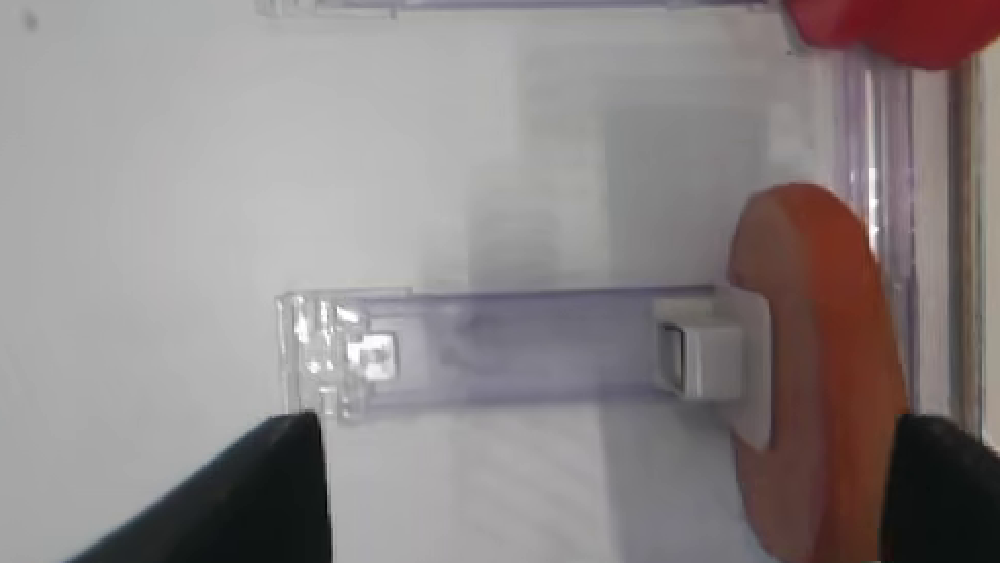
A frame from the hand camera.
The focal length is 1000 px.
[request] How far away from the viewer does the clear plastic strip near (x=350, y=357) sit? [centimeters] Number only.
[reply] 29.1
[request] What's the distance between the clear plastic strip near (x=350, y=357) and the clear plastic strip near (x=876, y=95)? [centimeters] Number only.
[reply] 17.5
